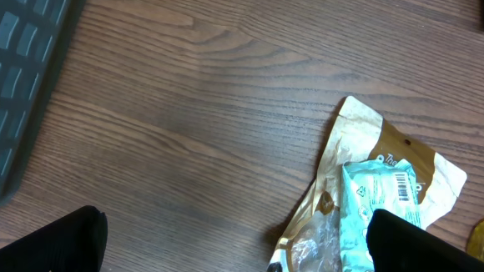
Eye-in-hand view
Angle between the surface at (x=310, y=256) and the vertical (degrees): 82
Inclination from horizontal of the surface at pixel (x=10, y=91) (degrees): 82
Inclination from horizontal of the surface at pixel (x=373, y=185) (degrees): 18
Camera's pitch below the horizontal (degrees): 88
